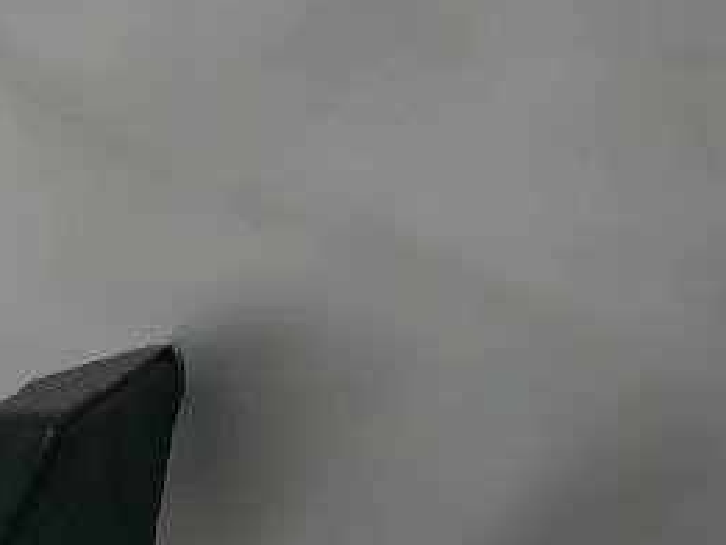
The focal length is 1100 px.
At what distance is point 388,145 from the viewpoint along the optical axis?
0.341ft

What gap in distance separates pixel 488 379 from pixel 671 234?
0.070 feet

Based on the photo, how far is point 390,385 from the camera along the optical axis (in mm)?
100

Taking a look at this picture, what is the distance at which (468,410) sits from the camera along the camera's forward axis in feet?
0.32

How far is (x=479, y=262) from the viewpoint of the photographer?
10.1 centimetres

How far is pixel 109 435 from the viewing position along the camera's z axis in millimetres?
83

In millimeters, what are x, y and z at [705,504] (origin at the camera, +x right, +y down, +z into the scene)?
(31, 21, 96)

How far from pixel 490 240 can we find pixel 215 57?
0.03m

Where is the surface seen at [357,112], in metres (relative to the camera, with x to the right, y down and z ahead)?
(0.000, -0.015, 0.105)

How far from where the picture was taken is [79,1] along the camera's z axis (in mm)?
108

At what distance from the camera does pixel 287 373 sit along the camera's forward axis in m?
0.10

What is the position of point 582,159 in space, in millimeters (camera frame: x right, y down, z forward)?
(21, -11, 102)

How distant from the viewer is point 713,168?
10.0 cm

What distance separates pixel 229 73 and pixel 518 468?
0.150ft

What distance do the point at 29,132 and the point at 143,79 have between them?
12 mm

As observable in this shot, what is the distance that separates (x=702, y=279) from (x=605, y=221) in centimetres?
1.0

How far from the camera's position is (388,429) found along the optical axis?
9.9cm
